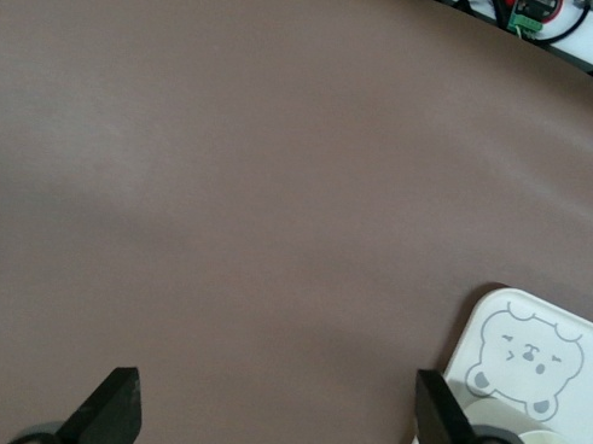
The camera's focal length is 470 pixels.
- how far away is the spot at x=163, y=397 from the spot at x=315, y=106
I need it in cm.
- Straight line: 28.3 cm.
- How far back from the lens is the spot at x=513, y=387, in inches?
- 16.4 in from the camera.
